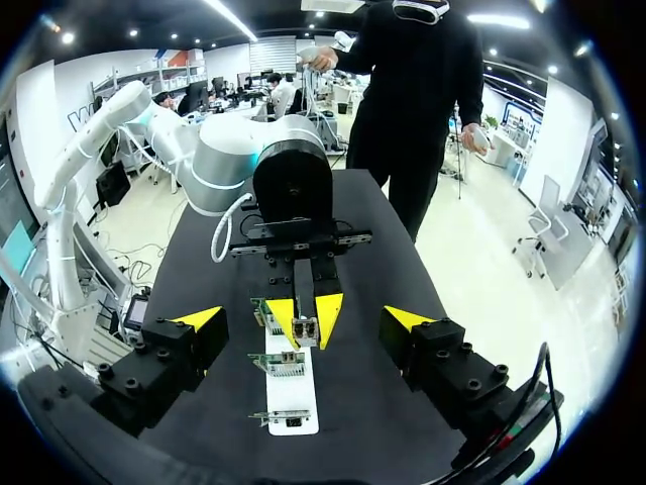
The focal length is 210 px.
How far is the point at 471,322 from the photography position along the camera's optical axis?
1047 millimetres

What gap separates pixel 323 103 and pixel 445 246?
4.62 metres

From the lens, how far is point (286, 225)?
19.2 centimetres

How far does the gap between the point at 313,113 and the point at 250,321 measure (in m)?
2.53

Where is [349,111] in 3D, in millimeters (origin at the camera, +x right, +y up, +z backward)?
(909, 2956, -4395)

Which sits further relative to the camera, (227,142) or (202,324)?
(227,142)

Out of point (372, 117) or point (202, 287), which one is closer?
point (202, 287)

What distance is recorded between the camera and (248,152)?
0.942ft

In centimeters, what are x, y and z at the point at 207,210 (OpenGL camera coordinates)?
(-17.8, 4.4, -33.5)

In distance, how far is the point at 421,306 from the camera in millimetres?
390

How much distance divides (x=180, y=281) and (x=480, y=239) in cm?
226.8

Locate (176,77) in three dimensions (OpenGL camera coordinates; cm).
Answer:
(-328.1, 386.2, -328.6)

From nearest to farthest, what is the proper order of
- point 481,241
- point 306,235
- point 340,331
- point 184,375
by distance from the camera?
point 184,375
point 306,235
point 340,331
point 481,241

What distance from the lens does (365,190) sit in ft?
2.26

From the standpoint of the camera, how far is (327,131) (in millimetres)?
2358

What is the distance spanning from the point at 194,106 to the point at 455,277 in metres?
3.27

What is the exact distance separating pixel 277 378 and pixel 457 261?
1.67m

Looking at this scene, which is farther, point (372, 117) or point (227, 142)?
point (372, 117)

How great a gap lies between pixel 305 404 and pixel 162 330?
31.5 centimetres

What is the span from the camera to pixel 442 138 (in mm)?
638

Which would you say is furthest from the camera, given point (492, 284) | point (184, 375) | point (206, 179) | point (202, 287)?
point (492, 284)

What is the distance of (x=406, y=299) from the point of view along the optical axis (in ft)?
1.33

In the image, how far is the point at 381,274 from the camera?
45.6 centimetres
